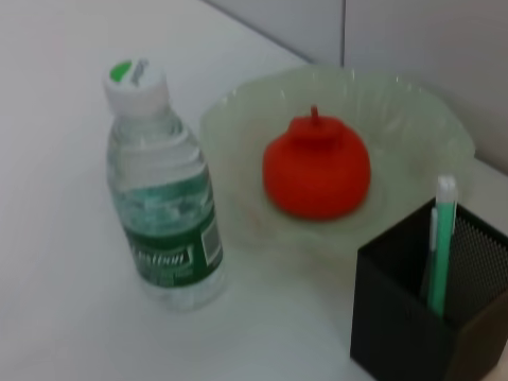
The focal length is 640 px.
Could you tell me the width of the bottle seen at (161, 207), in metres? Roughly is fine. 0.06 metres
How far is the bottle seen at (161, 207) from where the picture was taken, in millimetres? 381 millimetres
